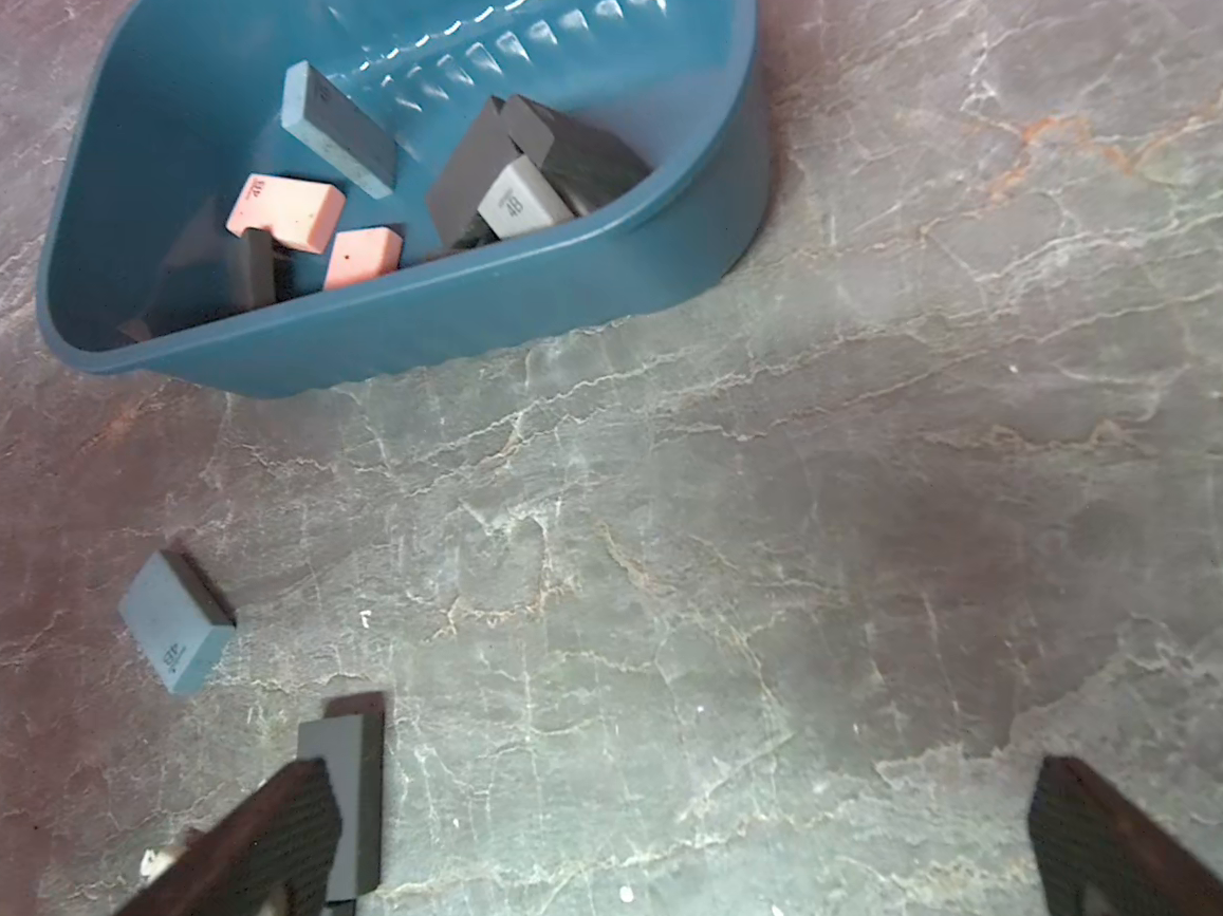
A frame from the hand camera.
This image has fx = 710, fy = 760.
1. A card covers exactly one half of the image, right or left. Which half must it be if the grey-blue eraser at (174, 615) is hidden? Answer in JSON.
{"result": "left"}
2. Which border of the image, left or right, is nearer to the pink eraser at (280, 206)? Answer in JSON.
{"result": "left"}
